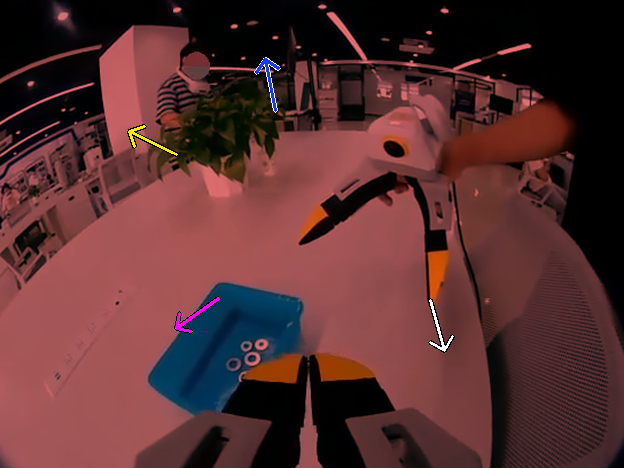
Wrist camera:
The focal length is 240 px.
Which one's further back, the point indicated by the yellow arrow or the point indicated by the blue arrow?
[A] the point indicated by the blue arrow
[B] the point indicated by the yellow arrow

[A] the point indicated by the blue arrow

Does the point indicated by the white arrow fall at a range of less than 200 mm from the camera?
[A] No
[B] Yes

[A] No

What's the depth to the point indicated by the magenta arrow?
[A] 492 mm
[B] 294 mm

[B] 294 mm

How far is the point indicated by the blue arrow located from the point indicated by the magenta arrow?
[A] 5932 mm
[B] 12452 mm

[A] 5932 mm

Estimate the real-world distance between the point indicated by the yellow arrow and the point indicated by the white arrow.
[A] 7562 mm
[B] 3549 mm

[B] 3549 mm

